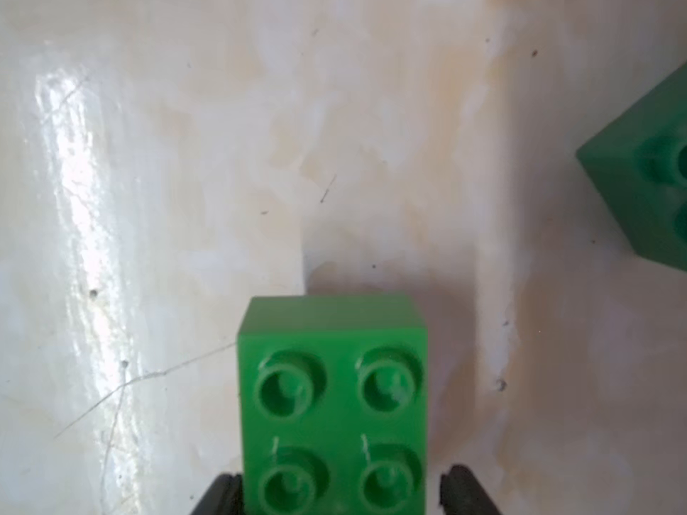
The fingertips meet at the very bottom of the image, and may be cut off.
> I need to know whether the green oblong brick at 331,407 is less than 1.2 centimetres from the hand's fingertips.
No
